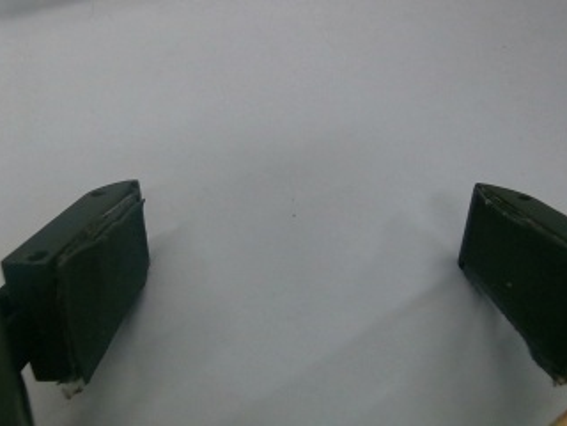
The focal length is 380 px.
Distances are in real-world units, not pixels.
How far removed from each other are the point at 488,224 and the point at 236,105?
90 millimetres

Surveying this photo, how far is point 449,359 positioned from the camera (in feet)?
0.294

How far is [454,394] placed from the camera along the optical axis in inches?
3.36

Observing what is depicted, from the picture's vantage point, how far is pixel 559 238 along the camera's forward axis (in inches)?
2.42

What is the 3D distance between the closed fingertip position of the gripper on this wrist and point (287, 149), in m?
0.030

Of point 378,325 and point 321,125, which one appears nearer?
point 378,325

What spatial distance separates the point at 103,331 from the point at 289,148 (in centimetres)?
7.8

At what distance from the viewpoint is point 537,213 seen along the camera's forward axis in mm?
68

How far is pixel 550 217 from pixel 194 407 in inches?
3.11

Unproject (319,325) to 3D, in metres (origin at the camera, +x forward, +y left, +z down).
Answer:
(0.093, -0.009, 0.027)

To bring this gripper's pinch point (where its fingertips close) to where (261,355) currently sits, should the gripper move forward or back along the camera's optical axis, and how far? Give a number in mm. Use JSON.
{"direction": "back", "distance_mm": 24}

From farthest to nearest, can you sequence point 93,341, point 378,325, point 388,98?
point 388,98 > point 378,325 > point 93,341

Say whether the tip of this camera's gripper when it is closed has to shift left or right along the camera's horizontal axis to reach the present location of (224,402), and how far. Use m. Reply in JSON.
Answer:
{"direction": "left", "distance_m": 0.022}

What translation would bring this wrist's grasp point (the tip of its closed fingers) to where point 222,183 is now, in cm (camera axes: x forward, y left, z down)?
(0.3, 2.7, -1.5)

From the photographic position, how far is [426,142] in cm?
12.8

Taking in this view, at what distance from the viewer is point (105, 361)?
8.6cm

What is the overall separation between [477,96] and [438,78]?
0.62 inches

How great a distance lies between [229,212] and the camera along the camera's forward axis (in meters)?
0.110

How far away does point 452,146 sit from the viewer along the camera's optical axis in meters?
0.127

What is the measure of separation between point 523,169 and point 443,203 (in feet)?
0.106

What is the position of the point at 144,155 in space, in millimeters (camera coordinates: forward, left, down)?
(120, 44, -18)

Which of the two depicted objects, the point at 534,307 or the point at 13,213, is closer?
the point at 534,307

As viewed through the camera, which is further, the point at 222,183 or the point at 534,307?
the point at 222,183

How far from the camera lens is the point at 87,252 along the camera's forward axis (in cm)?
6.3

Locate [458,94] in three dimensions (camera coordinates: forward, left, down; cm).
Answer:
(14.2, -6.5, -4.4)

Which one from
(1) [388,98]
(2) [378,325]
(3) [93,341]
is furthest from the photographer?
(1) [388,98]
